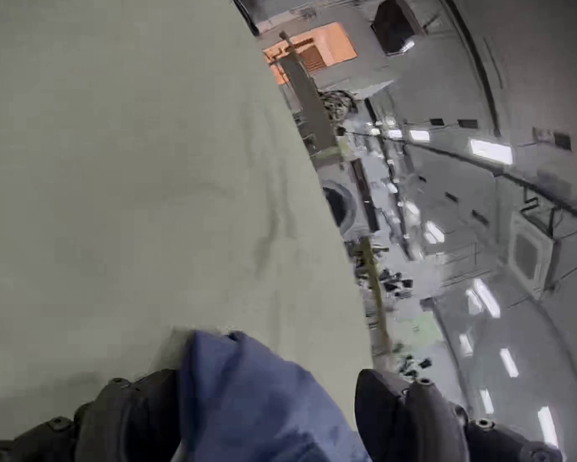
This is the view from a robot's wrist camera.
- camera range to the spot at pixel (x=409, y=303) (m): 6.87
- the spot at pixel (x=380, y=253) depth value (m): 6.96
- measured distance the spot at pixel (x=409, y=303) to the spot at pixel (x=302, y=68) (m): 7.45
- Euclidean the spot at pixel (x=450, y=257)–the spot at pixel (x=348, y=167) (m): 6.81
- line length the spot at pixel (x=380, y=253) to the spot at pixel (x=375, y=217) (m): 5.73
